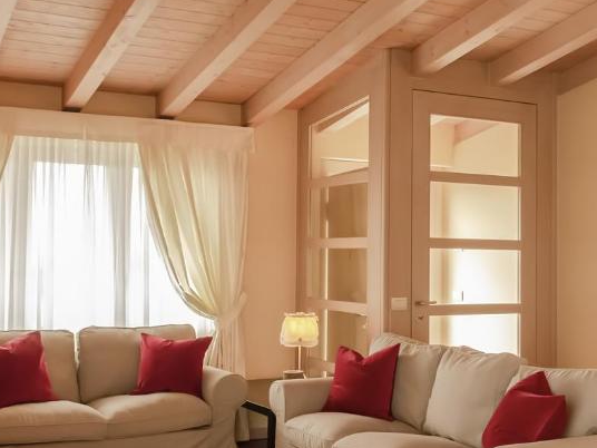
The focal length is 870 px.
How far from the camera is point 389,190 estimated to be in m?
5.49

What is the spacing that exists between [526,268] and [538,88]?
125 centimetres

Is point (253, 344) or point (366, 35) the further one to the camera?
point (253, 344)

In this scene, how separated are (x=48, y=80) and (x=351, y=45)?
6.79 ft

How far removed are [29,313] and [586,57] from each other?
4.06 meters

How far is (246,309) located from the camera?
6.33 meters

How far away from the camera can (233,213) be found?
6.14m

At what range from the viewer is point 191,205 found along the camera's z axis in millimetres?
5984

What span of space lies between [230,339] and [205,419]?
1.17 metres

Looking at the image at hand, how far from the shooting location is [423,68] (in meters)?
5.46

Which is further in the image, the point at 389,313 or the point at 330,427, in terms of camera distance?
the point at 389,313

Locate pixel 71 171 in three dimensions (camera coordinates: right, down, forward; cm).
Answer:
(-149, -35, 572)

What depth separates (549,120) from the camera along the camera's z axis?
6085mm

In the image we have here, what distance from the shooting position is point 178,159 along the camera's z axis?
598cm

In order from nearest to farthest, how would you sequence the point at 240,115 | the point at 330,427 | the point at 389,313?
the point at 330,427
the point at 389,313
the point at 240,115

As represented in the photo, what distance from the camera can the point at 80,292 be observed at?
18.7 feet

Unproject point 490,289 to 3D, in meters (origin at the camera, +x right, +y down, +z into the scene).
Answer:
(1.30, 0.44, 5.85)

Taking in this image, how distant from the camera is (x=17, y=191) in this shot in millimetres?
5550

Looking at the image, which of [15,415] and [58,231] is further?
[58,231]

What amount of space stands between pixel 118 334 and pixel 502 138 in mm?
2864

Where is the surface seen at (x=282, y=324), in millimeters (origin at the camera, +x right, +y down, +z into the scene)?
(-115, 719, 6167)

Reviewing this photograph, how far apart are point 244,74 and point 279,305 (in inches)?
68.6

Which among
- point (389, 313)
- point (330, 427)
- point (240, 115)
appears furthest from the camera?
point (240, 115)
